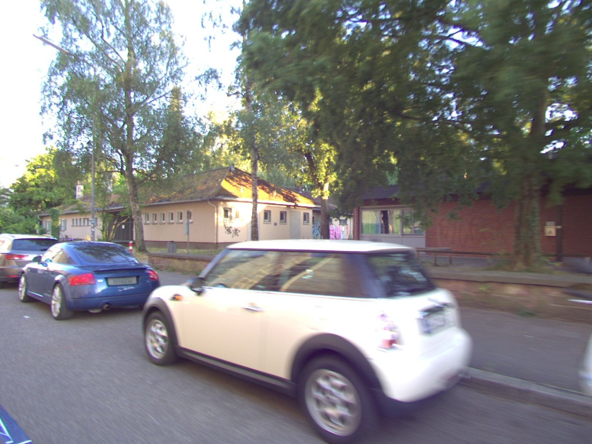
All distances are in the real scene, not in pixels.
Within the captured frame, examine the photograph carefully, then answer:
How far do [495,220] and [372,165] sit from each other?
1197cm

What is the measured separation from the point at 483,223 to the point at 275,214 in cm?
1373

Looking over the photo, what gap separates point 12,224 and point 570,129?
53.1 metres

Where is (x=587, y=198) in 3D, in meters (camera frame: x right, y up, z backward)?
(12.36, 0.97, -16.20)

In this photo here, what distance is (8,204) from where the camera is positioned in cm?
5425

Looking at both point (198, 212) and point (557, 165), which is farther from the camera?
point (198, 212)

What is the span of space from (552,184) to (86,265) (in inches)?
343

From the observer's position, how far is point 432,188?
1304cm

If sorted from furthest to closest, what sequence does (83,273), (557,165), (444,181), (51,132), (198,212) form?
(198,212)
(51,132)
(444,181)
(557,165)
(83,273)

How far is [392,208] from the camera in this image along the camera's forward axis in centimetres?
2245

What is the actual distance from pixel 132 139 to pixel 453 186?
42.5ft

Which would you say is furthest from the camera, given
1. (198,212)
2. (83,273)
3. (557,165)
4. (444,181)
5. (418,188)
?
(198,212)

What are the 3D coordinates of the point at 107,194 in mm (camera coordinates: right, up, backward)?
(-10951, 1546, -22154)

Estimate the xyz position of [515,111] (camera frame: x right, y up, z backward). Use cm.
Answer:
(295, 145, -512)

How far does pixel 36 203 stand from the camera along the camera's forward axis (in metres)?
50.6

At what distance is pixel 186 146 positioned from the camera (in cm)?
1732

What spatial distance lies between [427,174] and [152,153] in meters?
12.0

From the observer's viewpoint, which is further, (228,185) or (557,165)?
(228,185)

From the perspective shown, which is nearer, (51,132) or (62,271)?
(62,271)

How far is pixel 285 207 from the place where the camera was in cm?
2827

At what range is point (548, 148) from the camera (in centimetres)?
702

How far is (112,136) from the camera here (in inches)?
619

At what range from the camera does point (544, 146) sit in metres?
6.87
